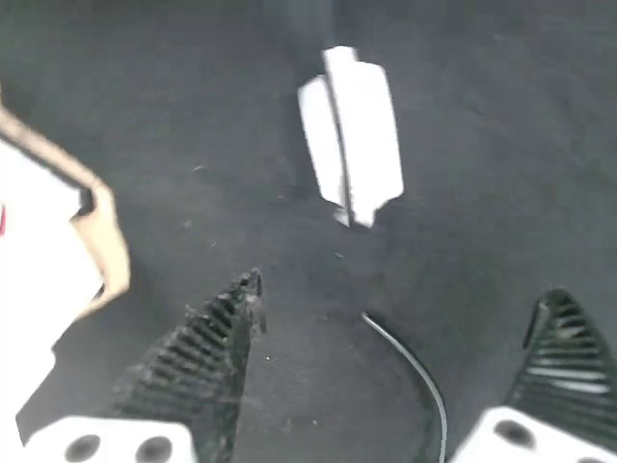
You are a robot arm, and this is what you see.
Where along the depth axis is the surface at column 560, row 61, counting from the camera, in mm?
approx. 170 millimeters
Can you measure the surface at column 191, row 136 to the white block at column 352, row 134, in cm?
approx. 7 centimeters
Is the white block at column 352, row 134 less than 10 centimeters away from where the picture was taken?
no
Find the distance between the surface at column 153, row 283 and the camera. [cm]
approx. 23 centimeters
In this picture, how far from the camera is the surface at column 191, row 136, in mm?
approx. 192 millimeters
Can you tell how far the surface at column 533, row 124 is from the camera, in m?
approx. 0.18 meters
